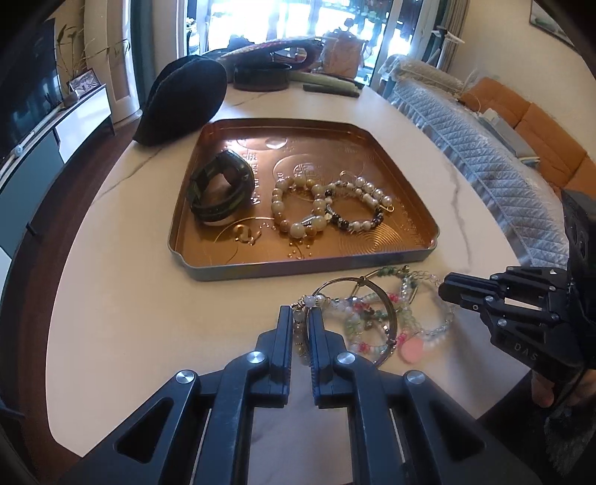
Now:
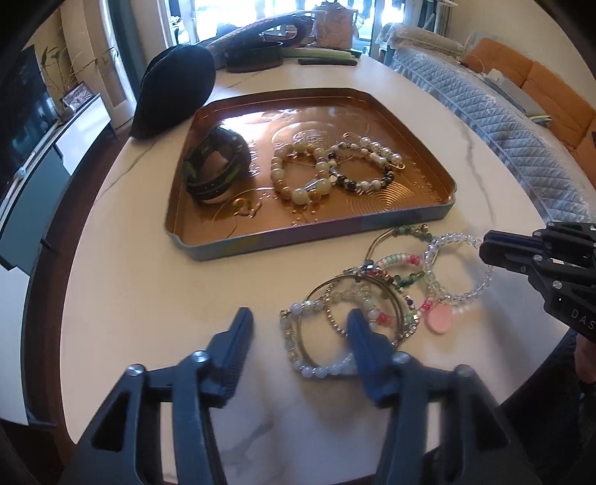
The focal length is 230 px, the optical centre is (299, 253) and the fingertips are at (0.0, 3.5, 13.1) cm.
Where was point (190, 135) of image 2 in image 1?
[195, 152]
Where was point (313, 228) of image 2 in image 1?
[308, 263]
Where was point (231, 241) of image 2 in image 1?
[232, 267]
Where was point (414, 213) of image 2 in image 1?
[398, 255]
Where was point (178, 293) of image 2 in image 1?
[176, 310]
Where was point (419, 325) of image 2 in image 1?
[393, 355]
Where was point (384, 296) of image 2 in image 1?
[365, 327]
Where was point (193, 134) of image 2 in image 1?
[198, 152]
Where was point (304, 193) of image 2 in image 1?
[301, 228]
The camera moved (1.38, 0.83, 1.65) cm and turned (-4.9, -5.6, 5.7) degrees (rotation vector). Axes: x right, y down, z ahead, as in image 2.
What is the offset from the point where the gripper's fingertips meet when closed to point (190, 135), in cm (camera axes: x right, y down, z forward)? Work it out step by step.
In image 1: (195, 152)
Lens distortion: too large to triangulate
Depth by eye ≈ 22.5 cm
Right of the camera ≈ -13.0 cm
Down from the camera ≈ -14.0 cm
Offset = (right, down, depth) − fingertips = (-13.0, -14.0, 22.5) − (0.0, 3.5, 13.1) = (-13.0, -17.5, 9.4) cm
Between the fingers? no
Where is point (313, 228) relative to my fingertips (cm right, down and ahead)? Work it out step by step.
In image 1: (308, 263)
Lens distortion: small
Corrected for the turn = (308, 263) rotated by (4.9, 5.6, -5.7) degrees = (331, 241)
Shift in x = 331 − 313 = 18 px
Pixels from centre = 331 − 299 = 32 px
Depth = (focal length × move right − pixels from centre × move ahead) ÷ shift = (230 × 1.38 − 32 × 1.65) ÷ 18 = (317.4 − 52.8) ÷ 18 = 264.6 ÷ 18 = 14.7 cm
Right of the camera = (x − centre x) × depth ÷ focal length = (313 − 299) × 14.7 ÷ 230 = 0.9 cm
Down from the camera = (y − centre y) × depth ÷ focal length = (228 − 253) × 14.7 ÷ 230 = -1.6 cm
Offset = (right, down, depth) − fingertips = (0.9, -1.6, 14.7) − (0.0, 3.5, 13.1) = (0.9, -5.1, 1.6) cm
Between the fingers? no
